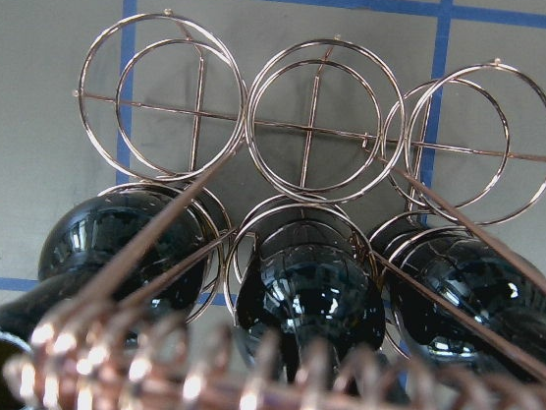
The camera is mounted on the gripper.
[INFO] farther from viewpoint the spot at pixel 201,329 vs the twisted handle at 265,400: spot at pixel 201,329
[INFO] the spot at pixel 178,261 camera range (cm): 20.2
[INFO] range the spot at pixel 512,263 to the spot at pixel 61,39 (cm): 33.9
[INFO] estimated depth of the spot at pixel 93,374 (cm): 9.6
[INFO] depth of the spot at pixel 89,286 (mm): 147
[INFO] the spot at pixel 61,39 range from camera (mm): 349
